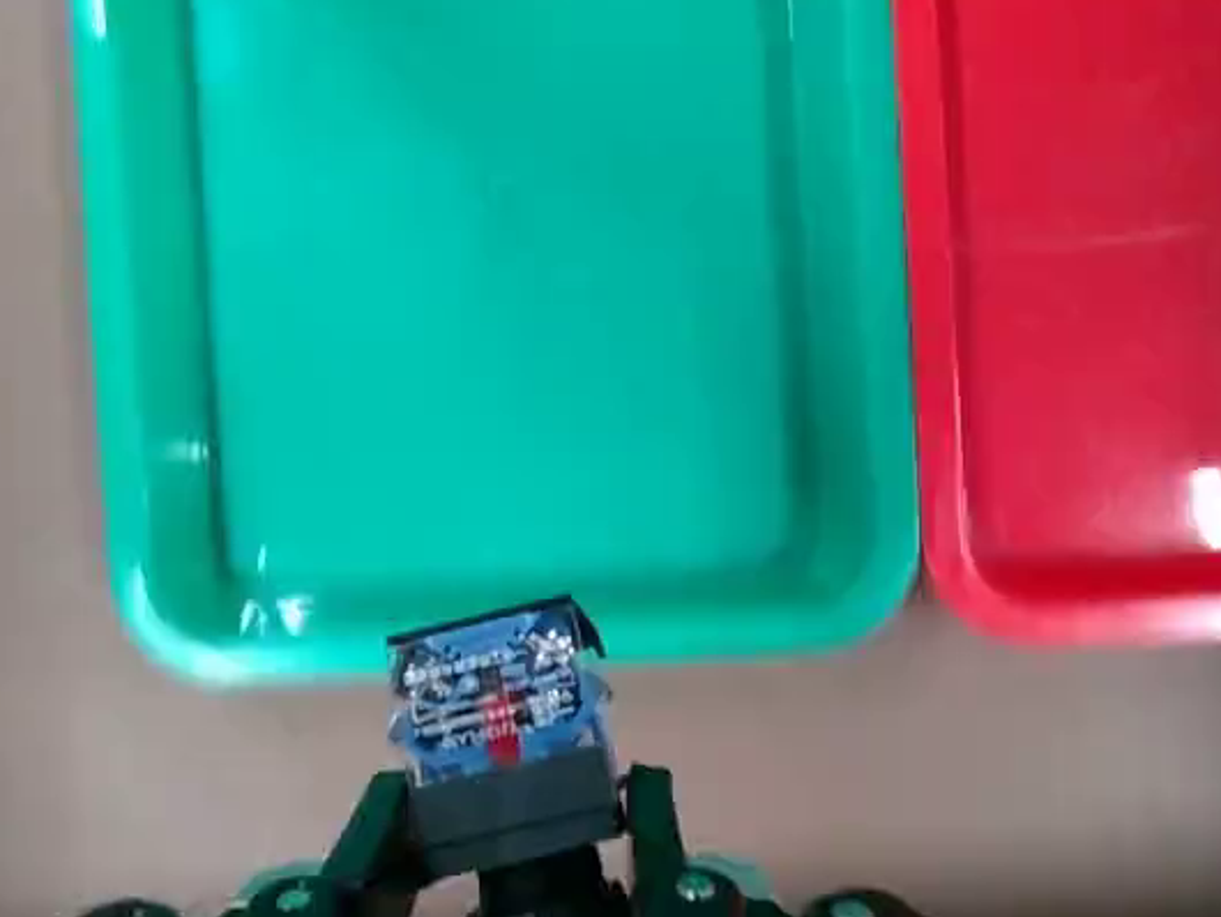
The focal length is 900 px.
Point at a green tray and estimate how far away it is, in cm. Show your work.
Pixel: (496, 252)
Edge pixels: (93, 313), (901, 272)
Size in the image = √((901 − 93)² + (313 − 272)²) = 809 px
Real size ≈ 26.5 cm
Distance = focal length × real size / size in the image = 900 × 26.5 / 809 = 29.5 cm
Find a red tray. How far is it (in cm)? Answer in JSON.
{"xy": [1106, 86], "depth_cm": 30.5}
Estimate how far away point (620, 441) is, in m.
0.314
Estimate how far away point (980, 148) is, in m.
0.307
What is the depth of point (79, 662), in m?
0.324
